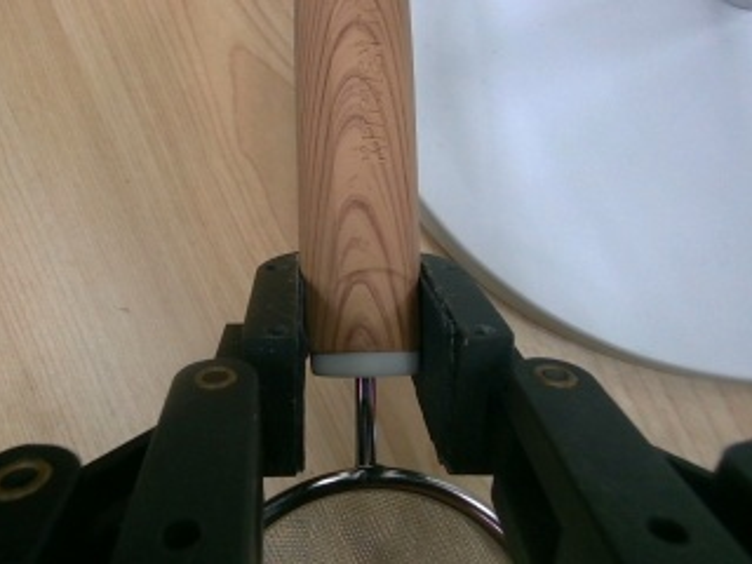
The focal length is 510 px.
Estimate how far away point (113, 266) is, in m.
0.152
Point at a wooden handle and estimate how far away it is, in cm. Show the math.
Position in the image: (358, 177)
Edge pixels: (299, 178), (414, 175)
Apparent size = √((414 - 299)² + (178 - 175)²) = 115 px
True size ≈ 2.2 cm
Depth = focal length × true size / apparent size = 510 × 2.2 / 115 = 9.8 cm
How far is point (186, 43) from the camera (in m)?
0.158
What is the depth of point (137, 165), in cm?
15.6
